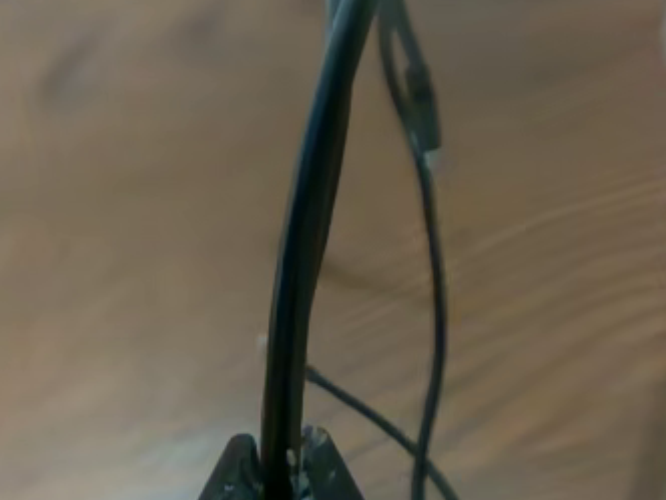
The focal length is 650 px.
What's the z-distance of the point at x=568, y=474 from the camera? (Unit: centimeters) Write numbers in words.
Thirty-six centimetres.
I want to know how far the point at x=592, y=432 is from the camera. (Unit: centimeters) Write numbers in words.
Thirty-seven centimetres.
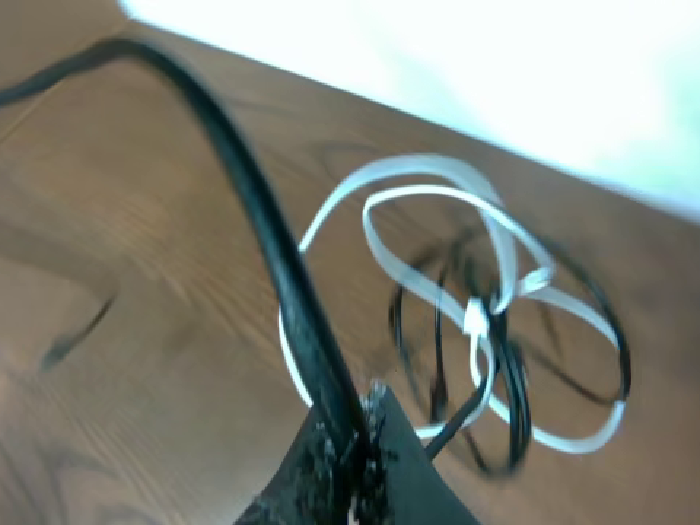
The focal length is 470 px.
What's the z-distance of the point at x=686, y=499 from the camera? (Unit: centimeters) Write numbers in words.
Thirty-eight centimetres.
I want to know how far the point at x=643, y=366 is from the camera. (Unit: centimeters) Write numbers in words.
Forty-two centimetres.
